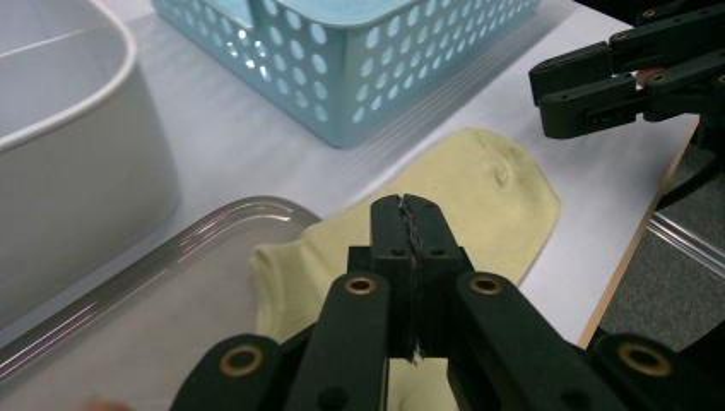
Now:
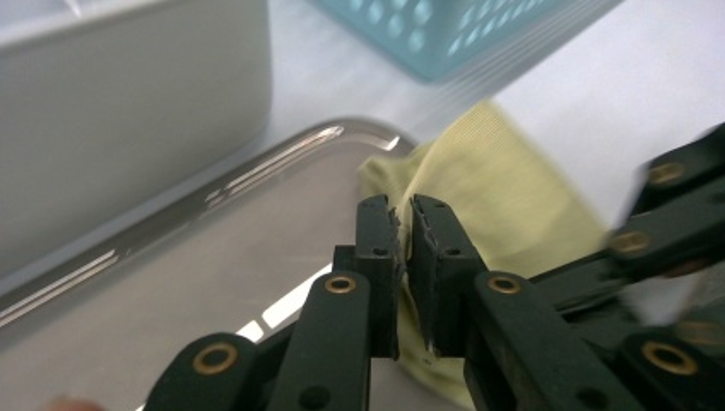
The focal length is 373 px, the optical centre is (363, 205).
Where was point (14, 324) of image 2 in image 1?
out of view
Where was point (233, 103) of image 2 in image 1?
[127, 203]
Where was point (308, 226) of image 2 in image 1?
[212, 313]
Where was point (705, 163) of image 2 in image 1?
moved
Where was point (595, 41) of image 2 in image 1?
[503, 92]
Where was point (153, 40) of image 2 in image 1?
[13, 176]
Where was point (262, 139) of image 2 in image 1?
[172, 223]
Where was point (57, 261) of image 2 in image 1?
out of view
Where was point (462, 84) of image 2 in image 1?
[373, 147]
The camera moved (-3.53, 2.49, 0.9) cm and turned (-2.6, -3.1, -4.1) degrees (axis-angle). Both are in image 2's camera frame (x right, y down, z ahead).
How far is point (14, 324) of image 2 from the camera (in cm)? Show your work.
In image 1: out of view, so can't triangulate
Depth by eye ≈ 12.0 cm
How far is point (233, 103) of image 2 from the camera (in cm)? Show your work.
In image 1: (127, 203)
Lens distortion: small
Without the rotation = (127, 203) rotated by (2.6, 3.1, 4.1) degrees = (155, 171)
Parallax in x = 155 - 233 = -78 px
Pixels from centre = 155 - 363 = -208 px
Depth = (focal length × move right - pixels from centre × move ahead) / parallax = (373 × (-3.53) - (-208) × 0.9) / (-78) = (-1316.69 - (-187.2)) / (-78) = -1129.49 / (-78) = 14.5 cm
